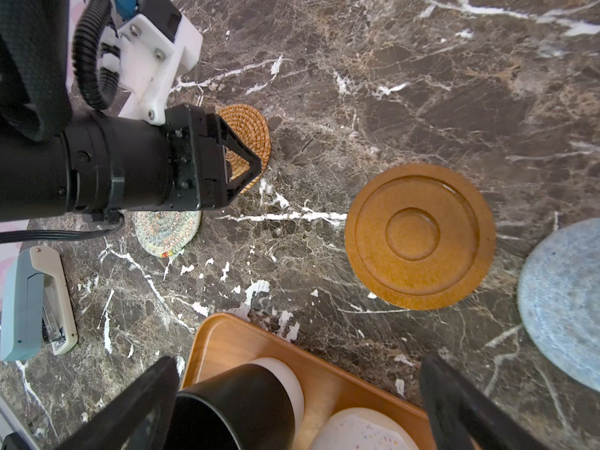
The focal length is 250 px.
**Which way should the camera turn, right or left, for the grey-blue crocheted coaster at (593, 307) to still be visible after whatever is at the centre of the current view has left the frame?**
right

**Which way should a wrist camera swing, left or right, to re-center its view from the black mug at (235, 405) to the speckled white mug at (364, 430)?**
right

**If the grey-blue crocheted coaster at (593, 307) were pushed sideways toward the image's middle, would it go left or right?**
left

